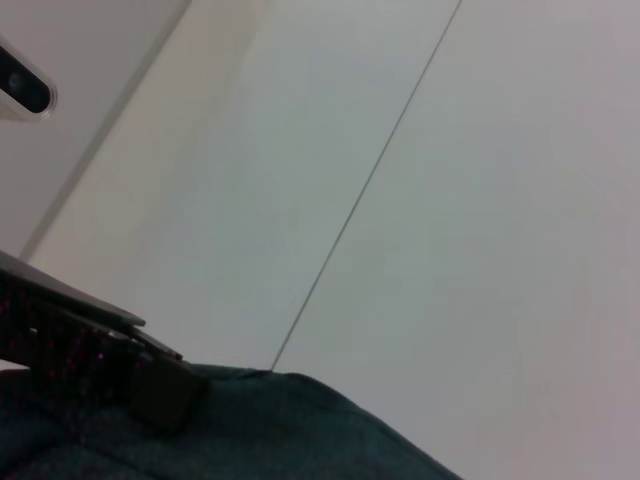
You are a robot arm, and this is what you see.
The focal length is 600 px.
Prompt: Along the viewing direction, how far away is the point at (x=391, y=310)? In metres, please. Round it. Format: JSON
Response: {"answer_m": 0.50}

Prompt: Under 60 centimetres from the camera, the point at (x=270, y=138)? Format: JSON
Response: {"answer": false}

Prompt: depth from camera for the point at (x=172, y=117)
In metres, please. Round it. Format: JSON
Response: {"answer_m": 0.87}

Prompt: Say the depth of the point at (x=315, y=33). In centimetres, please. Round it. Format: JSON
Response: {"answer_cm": 74}

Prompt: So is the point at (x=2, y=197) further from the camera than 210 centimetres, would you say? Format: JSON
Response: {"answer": false}

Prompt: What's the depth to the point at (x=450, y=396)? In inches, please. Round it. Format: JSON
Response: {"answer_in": 17}

